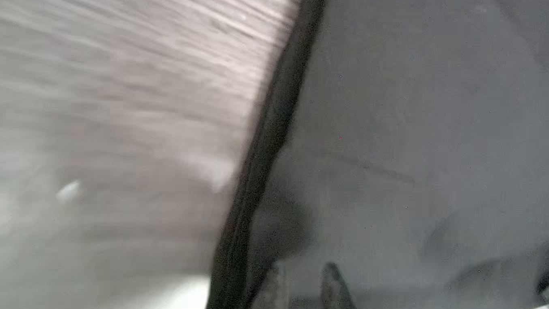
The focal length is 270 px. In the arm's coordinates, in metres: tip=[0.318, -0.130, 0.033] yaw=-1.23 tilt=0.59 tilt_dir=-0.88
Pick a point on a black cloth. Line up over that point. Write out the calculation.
Black cloth: pixel (477, 7)
Spot straight below the gripper: (284, 263)
Error right in the image ≈ 0.085 m
Error up in the image ≈ 0.088 m
Image right, in the arm's axes = (cos(yaw), sin(yaw)) = (cos(-1.23), sin(-1.23)) = (0.334, -0.942)
Image up, in the arm's axes = (-sin(yaw), cos(yaw)) = (0.942, 0.334)
Move = error right × image right + error up × image up = 0.085 × (0.334, -0.942) + 0.088 × (0.942, 0.334) = (0.111, -0.051) m
Goal = tip + move = (0.318, -0.130) + (0.111, -0.051) = (0.429, -0.181) m
Distance to move = √(0.111² + (-0.051)²) = 0.122 m
Lined up before the move (within 0.02 m)? 0.122 ≥ 0.02, so no
